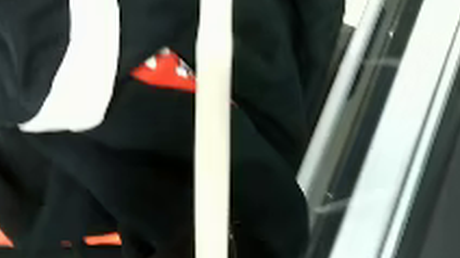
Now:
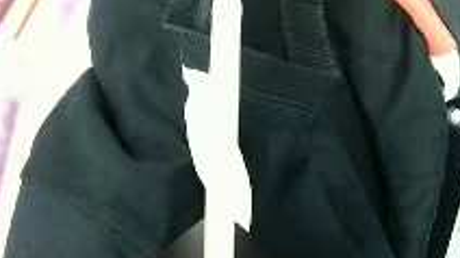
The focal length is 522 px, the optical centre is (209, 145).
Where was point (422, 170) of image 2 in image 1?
out of view
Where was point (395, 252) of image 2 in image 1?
[298, 55]
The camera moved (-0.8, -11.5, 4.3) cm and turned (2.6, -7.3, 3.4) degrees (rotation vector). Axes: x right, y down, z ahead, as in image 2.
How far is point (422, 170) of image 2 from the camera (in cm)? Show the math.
In image 1: out of view, so can't triangulate
Depth ≈ 31.1 cm
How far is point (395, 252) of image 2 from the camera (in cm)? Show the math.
In image 1: (298, 55)
Lens distortion: small
Corrected for the turn = (298, 55) rotated by (-2.6, 7.3, -3.4) degrees = (362, 70)
Parallax in y = 70 − 252 = -182 px
Pixels from centre = 70 − 145 = -75 px
Depth = (focal length × move down − pixels from centre × move ahead) / parallax = (522 × (-11.5) − (-75) × 4.3) / (-182) = (-6003 − (-322.5)) / (-182) = -5680.5 / (-182) = 31.2 cm
